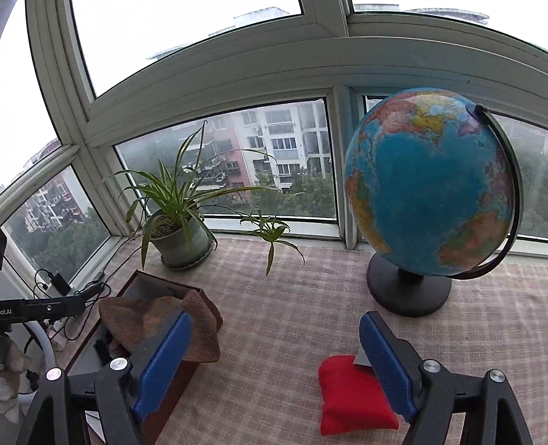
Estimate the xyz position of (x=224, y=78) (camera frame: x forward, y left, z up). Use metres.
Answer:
(0.370, 0.082, 0.244)

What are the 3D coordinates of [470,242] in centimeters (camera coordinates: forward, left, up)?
(19.0, -19.2, -1.5)

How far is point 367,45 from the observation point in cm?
27.0

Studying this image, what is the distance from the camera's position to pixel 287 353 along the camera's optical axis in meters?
0.364

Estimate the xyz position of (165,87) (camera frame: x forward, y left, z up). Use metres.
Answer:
(0.408, 0.210, 0.267)

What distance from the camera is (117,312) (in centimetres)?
36.6

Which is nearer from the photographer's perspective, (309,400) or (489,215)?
(489,215)

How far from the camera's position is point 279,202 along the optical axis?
58.5 cm

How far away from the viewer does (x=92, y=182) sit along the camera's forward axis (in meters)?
0.634

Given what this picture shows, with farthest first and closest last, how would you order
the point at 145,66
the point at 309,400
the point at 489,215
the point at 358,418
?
the point at 145,66, the point at 309,400, the point at 358,418, the point at 489,215

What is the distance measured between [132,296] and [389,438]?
1.694 feet

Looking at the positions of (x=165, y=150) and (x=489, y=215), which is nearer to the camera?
(x=489, y=215)

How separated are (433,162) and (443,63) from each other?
0.669 feet

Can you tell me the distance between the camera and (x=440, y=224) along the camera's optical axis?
0.197 m

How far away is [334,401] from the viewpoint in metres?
0.241

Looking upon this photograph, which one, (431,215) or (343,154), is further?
(343,154)

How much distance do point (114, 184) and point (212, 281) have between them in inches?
18.25

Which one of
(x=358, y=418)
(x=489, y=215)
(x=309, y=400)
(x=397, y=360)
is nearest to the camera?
(x=397, y=360)

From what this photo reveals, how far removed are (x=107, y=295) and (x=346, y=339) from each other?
599mm

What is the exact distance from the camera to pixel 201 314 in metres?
0.331

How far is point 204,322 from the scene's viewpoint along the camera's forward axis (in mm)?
324

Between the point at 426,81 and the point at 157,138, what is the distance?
58.9 cm

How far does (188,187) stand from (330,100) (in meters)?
0.363
